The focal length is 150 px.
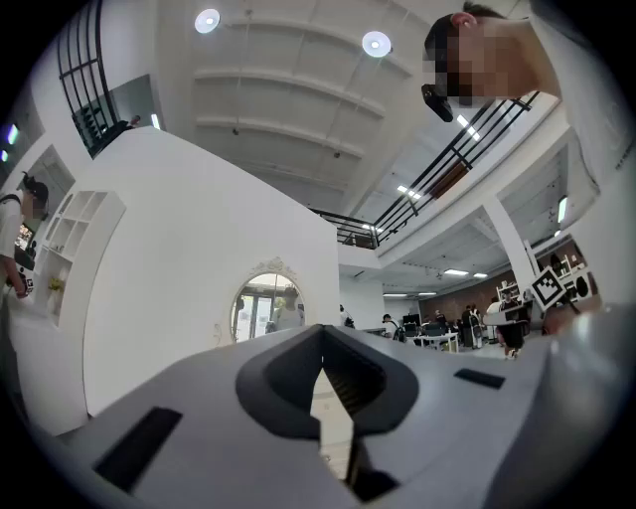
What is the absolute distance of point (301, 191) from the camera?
5405 millimetres

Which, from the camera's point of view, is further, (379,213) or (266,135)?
(379,213)

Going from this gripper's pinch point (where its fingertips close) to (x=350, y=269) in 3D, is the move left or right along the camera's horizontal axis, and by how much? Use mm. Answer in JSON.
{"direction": "right", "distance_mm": 708}

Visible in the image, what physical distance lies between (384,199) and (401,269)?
2.98 m

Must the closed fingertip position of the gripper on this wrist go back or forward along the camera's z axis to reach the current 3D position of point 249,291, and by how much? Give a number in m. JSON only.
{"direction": "forward", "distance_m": 0.765}

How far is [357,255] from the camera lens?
10.381 feet

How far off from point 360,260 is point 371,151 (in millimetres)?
3617

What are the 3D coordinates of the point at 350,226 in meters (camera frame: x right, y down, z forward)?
(0.748, -0.670, 3.611)

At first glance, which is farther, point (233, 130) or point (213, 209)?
point (233, 130)

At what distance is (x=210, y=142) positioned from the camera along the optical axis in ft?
11.38

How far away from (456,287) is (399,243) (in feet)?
15.78

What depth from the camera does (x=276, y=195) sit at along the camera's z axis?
1272 mm

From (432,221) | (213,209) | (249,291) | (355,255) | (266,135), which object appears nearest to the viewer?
(249,291)

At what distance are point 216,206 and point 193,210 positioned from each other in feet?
0.62

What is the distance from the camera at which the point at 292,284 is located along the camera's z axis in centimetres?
98.1

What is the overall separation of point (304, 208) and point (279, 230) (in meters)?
0.34

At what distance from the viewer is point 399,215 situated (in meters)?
3.23

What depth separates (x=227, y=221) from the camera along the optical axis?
100.1cm

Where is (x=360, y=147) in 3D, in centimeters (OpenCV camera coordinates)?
(130.6, -343.0, 418.7)

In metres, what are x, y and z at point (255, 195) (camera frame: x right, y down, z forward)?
(-0.553, -0.503, 1.194)

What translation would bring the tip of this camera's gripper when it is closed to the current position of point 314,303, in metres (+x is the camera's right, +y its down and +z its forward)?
(-0.043, 0.282, 0.858)

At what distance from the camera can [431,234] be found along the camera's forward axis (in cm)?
211.7

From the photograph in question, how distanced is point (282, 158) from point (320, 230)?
14.371ft

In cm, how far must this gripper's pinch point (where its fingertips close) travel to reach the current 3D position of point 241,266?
93.2

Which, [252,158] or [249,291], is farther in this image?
[252,158]

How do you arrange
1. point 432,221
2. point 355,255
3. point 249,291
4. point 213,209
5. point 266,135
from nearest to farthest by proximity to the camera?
point 249,291
point 213,209
point 432,221
point 355,255
point 266,135

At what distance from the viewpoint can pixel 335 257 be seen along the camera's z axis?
1.20m
